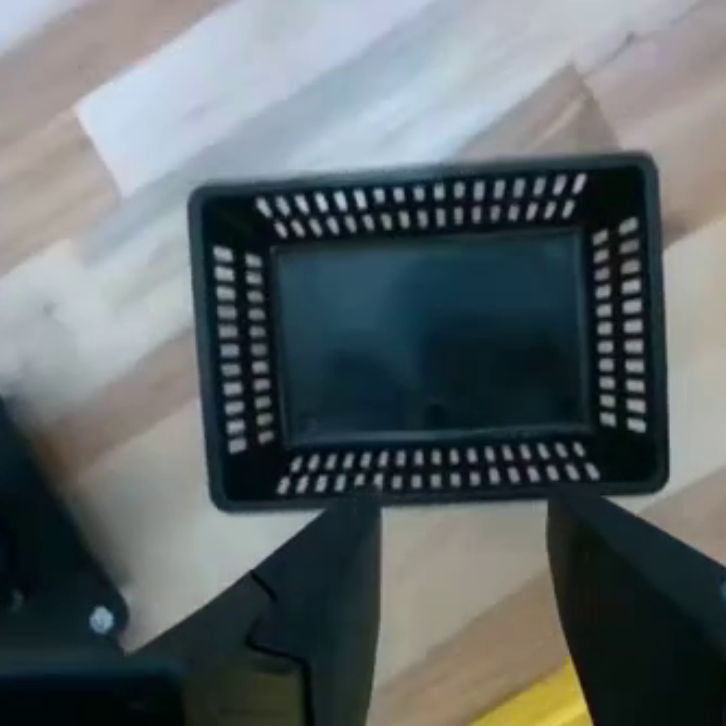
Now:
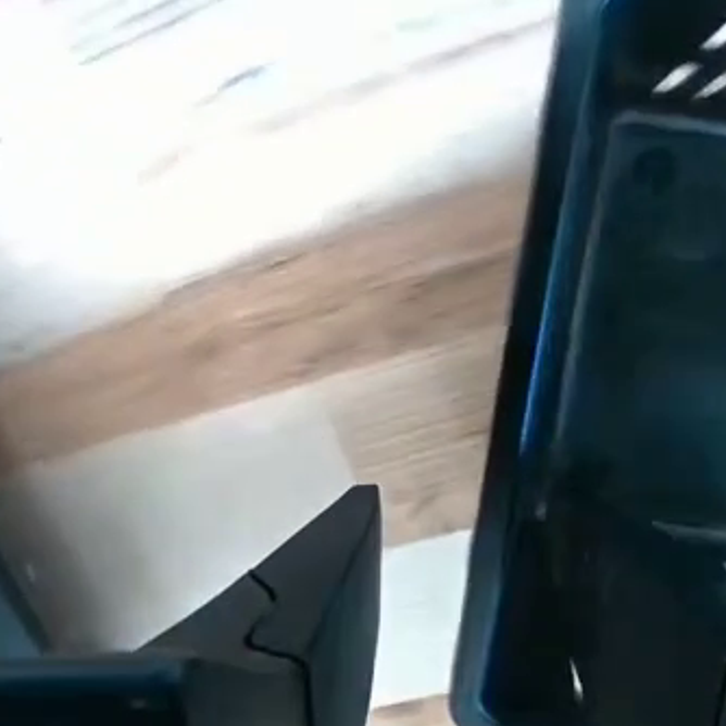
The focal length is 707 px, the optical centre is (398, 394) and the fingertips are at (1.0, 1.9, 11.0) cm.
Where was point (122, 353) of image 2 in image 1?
[121, 397]
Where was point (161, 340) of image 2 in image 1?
[139, 385]
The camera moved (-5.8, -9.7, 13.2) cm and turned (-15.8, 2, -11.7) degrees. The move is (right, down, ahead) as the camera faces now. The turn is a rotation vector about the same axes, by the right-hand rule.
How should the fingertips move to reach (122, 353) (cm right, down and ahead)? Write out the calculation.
Match in image 1: (121, 397)
Lens distortion: small
Corrected for the turn = (121, 397) rotated by (15.8, -2, 11.7) degrees = (104, 133)
Disparity in y = 133 - 353 = -220 px
Pixels from centre = 133 - 394 = -261 px
Depth = (focal length * move down - pixels from centre * move ahead) / disparity = (707 * (-9.7) - (-261) * 13.2) / (-220) = (-6857.9 - (-3445.2)) / (-220) = -3412.7 / (-220) = 15.5 cm
Right of the camera = (x - centre x) * depth / focal length = (122 - 398) * 15.5 / 707 = -6.1 cm
Down from the camera = (y - centre y) * depth / focal length = (353 - 394) * 15.5 / 707 = -0.9 cm
From the fingertips = (right, down, depth) - fingertips = (-6.1, -0.9, 15.5) - (1.0, 1.9, 11.0) = (-7.1, -2.8, 4.5) cm
Between the fingers? no
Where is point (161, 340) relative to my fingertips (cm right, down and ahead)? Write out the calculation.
Match in image 1: (139, 385)
Lens distortion: small
Corrected for the turn = (139, 385) rotated by (15.8, -2, 11.7) degrees = (124, 124)
Disparity in y = 124 - 340 = -216 px
Pixels from centre = 124 - 394 = -270 px
Depth = (focal length * move down - pixels from centre * move ahead) / disparity = (707 * (-9.7) - (-270) * 13.2) / (-216) = (-6857.9 - (-3564)) / (-216) = -3293.9 / (-216) = 15.2 cm
Right of the camera = (x - centre x) * depth / focal length = (161 - 398) * 15.2 / 707 = -5.1 cm
Down from the camera = (y - centre y) * depth / focal length = (340 - 394) * 15.2 / 707 = -1.2 cm
From the fingertips = (right, down, depth) - fingertips = (-5.1, -1.2, 15.2) - (1.0, 1.9, 11.0) = (-6.1, -3.1, 4.2) cm
Between the fingers? no
